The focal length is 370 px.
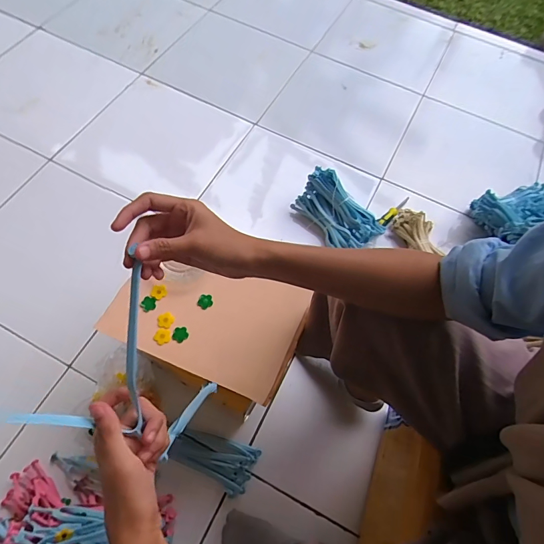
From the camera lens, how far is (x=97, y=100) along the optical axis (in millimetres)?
1203

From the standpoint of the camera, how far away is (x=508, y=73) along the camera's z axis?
125.8 centimetres

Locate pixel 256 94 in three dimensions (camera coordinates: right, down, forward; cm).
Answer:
(-6.3, -71.0, 149.5)

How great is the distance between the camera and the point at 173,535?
64.6 centimetres

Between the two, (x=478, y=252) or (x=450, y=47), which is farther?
(x=450, y=47)

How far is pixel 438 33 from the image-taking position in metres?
1.296

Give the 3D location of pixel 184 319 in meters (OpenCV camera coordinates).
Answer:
(-0.133, 0.073, 0.569)

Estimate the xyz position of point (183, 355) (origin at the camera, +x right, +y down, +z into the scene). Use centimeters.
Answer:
(-12.9, 12.2, 54.3)

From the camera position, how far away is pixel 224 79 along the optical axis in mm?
1431

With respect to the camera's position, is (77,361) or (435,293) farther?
(77,361)

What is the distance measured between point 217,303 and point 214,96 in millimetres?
1216

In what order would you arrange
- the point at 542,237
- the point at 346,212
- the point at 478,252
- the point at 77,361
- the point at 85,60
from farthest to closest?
the point at 85,60 > the point at 346,212 > the point at 77,361 > the point at 478,252 > the point at 542,237

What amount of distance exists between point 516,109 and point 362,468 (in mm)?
1302

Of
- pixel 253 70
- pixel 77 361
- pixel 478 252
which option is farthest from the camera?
pixel 253 70

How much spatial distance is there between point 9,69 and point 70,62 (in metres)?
0.187

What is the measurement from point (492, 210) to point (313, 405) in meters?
0.586

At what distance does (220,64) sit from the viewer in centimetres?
135.6

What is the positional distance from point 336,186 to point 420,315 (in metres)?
0.534

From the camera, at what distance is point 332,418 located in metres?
0.741

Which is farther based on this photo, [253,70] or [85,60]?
[253,70]

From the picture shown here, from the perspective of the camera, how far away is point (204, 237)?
325mm

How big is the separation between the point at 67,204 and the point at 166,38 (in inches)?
26.81

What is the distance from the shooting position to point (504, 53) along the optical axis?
4.031 ft
